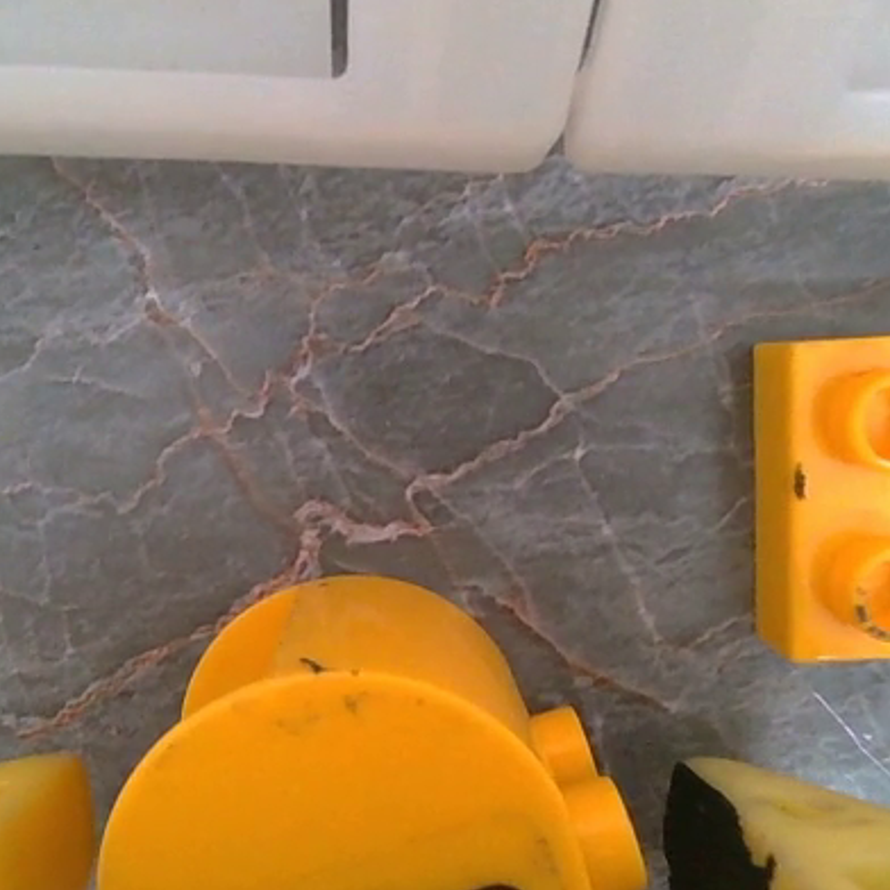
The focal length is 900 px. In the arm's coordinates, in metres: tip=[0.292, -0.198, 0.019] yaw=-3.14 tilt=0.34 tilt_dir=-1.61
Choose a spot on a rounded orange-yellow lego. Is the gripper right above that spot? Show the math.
Rounded orange-yellow lego: at (330, 714)
Where the gripper would land: (363, 809)
Error right in the picture ≈ -0.003 m
Error up in the picture ≈ 0.020 m
Picture right, in the arm's axes = (cos(yaw), sin(yaw)) = (cos(-3.14), sin(-3.14)) = (-1.000, -0.002)
Picture up, in the arm's axes = (-sin(yaw), cos(yaw)) = (0.002, -1.000)
Move = error right × picture right + error up × picture up = -0.003 × (-1.000, -0.002) + 0.020 × (0.002, -1.000) = (0.003, -0.020) m
Target = tip + move = (0.292, -0.198) + (0.003, -0.020) = (0.295, -0.218) m
Length of the move = √(0.003² + (-0.020)²) = 0.02022 m
Lined up (within 0.02 m)? 0.02022 ≥ 0.02, so no
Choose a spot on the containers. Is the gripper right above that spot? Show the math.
Containers: at (89, 105)
Where the gripper would land: (363, 809)
Error right in the picture ≈ -0.019 m
Error up in the picture ≈ 0.064 m
Picture right, in the arm's axes = (cos(yaw), sin(yaw)) = (cos(-3.14), sin(-3.14)) = (-1.000, -0.002)
Picture up, in the arm's axes = (-sin(yaw), cos(yaw)) = (0.002, -1.000)
Move = error right × picture right + error up × picture up = -0.019 × (-1.000, -0.002) + 0.064 × (0.002, -1.000) = (0.019, -0.064) m
Target = tip + move = (0.292, -0.198) + (0.019, -0.064) = (0.311, -0.262) m
Length of the move = √(0.019² + (-0.064)²) = 0.067 m
Lined up (within 0.02 m)? 0.067 ≥ 0.02, so no
